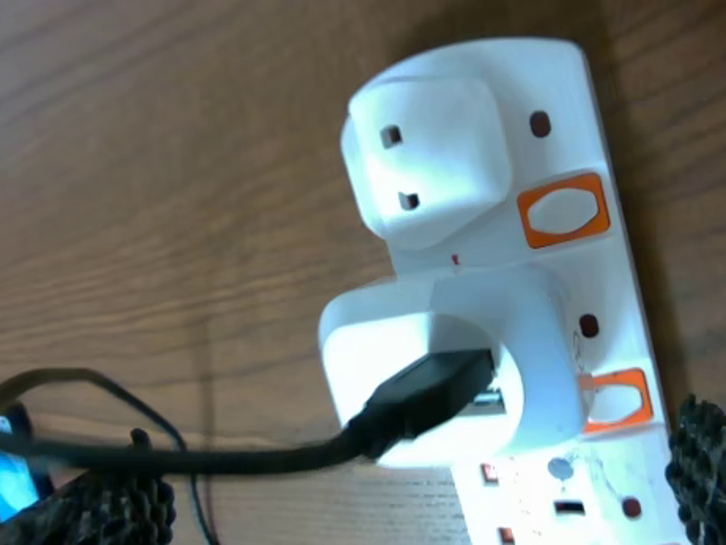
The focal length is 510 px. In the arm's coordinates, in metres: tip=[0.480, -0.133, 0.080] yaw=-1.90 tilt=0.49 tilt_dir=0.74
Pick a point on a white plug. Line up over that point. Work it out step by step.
White plug: pixel (430, 170)
Going straight down, the gripper lands at: (451, 408)
Error right in the image ≈ -0.017 m
Error up in the image ≈ 0.055 m
Image right, in the arm's axes = (cos(yaw), sin(yaw)) = (cos(-1.90), sin(-1.90)) = (-0.323, -0.946)
Image up, in the arm's axes = (-sin(yaw), cos(yaw)) = (0.946, -0.323)
Move = error right × image right + error up × image up = -0.017 × (-0.323, -0.946) + 0.055 × (0.946, -0.323) = (0.058, -0.002) m
Target = tip + move = (0.480, -0.133) + (0.058, -0.002) = (0.538, -0.135) m
Distance to move = √(0.058² + (-0.002)²) = 0.058 m
Lined up already (within 0.02 m)? 0.058 ≥ 0.02, so no
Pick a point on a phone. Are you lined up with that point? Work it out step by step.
Phone: pixel (18, 482)
Going straight down, the gripper lands at: (451, 408)
Error right in the image ≈ -0.336 m
Error up in the image ≈ -0.154 m
Image right, in the arm's axes = (cos(yaw), sin(yaw)) = (cos(-1.90), sin(-1.90)) = (-0.323, -0.946)
Image up, in the arm's axes = (-sin(yaw), cos(yaw)) = (0.946, -0.323)
Move = error right × image right + error up × image up = -0.336 × (-0.323, -0.946) + (-0.154) × (0.946, -0.323) = (-0.037, 0.368) m
Target = tip + move = (0.480, -0.133) + (-0.037, 0.368) = (0.443, 0.235) m
Distance to move = √((-0.037)² + 0.368²) = 0.370 m
Lined up (within 0.02 m)? 0.370 ≥ 0.02, so no
